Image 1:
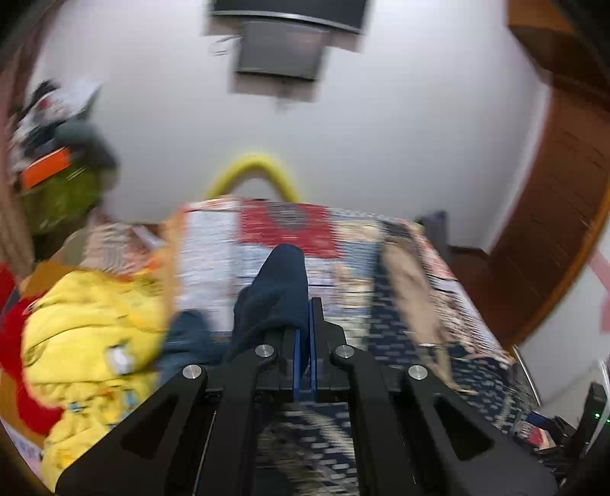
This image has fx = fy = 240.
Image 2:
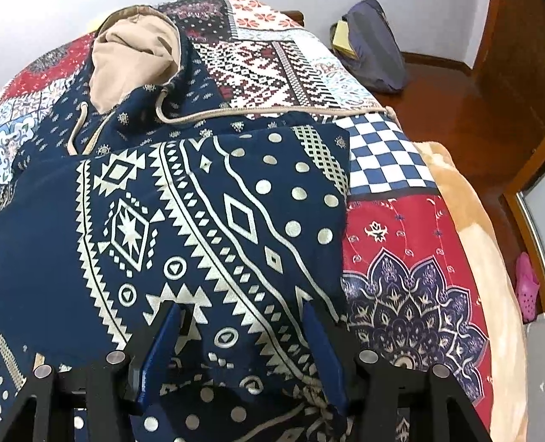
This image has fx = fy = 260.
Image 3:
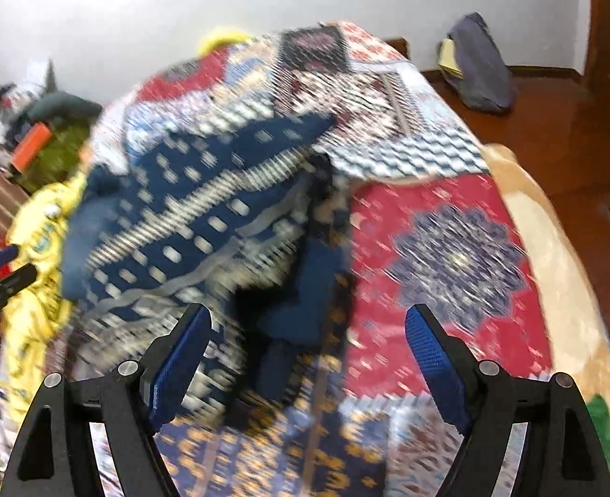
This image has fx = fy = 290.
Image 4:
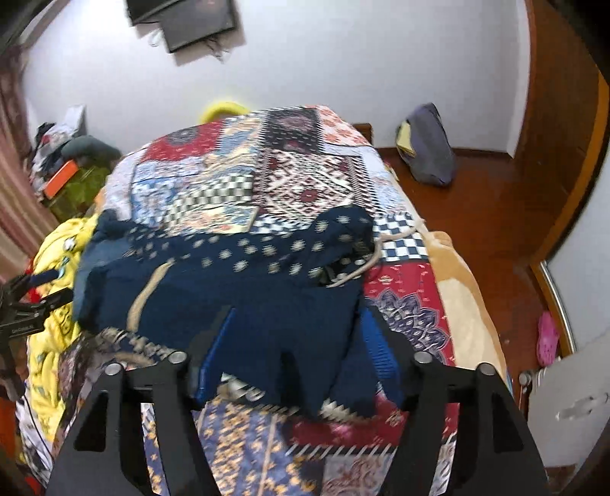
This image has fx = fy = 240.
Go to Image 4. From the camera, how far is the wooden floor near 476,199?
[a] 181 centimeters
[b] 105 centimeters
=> [b]
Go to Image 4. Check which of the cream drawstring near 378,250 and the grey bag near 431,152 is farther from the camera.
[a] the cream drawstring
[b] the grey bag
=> [b]
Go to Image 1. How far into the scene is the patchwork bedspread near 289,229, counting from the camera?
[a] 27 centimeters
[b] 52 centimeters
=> [b]
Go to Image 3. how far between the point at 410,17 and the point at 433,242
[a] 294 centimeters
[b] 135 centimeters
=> [b]
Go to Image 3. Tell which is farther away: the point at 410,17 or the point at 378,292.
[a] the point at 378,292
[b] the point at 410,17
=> [b]
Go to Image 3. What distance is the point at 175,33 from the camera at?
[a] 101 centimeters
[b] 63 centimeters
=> [a]
